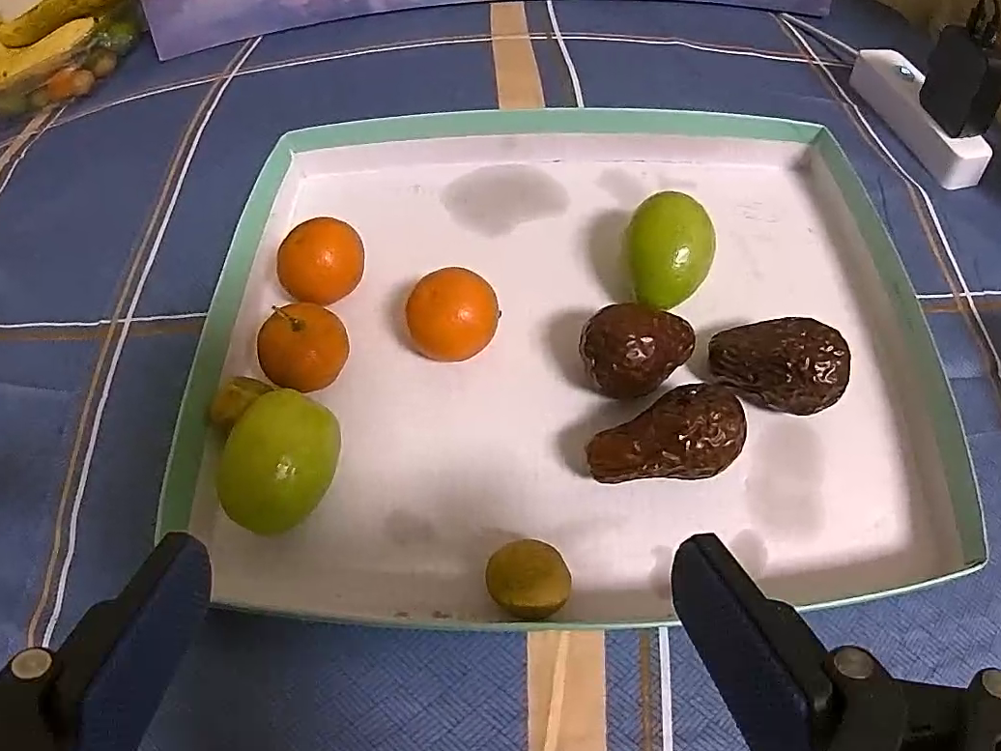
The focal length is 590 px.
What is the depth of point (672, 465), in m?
0.177
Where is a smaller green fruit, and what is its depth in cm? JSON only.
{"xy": [238, 392], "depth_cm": 21.1}
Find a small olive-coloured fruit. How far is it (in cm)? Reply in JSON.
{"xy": [528, 576], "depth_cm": 17.0}
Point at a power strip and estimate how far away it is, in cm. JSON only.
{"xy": [887, 82], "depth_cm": 27.2}
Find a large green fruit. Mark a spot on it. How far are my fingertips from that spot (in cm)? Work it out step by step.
Where the fingertips would meet: pixel (441, 536), depth: about 12.9 cm
Large green fruit: pixel (275, 471), depth: about 18.2 cm
Forward = object depth - fingertip depth = 18.2 - 12.9 = 5.3 cm
Right of the fingertips: about -5.2 cm
Down from the fingertips: about -0.5 cm
Total distance = sqrt(forward^2 + right^2 + down^2) = sqrt(5.3^2 + (-5.2)^2 + (-0.5)^2) = 7.4 cm
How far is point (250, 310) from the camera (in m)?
0.250
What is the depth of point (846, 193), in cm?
23.0
